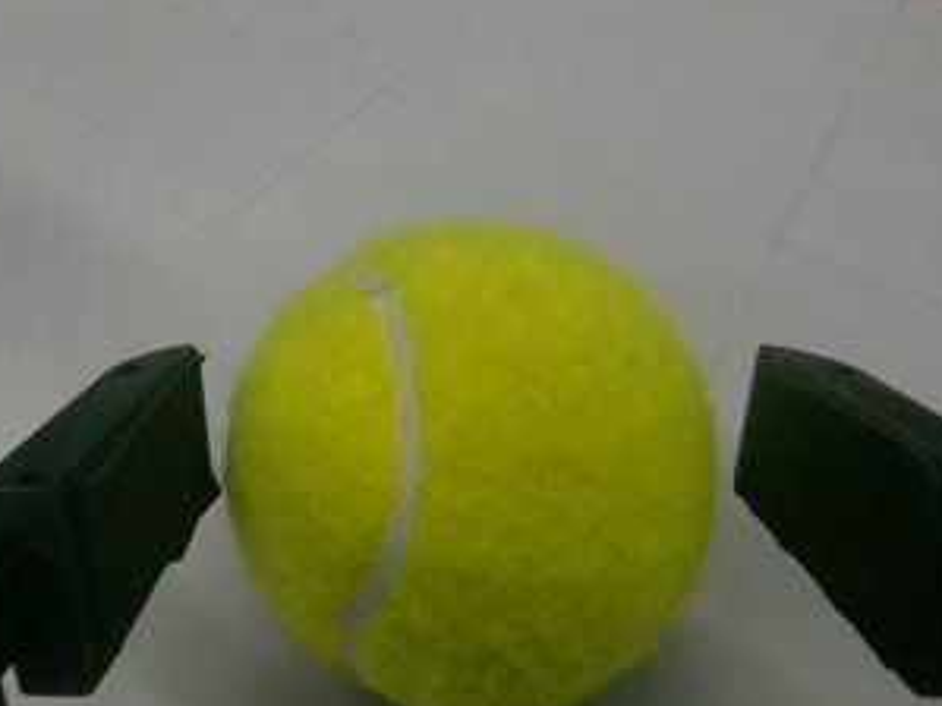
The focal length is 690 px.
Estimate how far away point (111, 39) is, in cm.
22.5
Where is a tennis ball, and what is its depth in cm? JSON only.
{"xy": [471, 464], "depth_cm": 7.0}
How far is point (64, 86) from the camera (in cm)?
21.0
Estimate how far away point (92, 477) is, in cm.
6.4
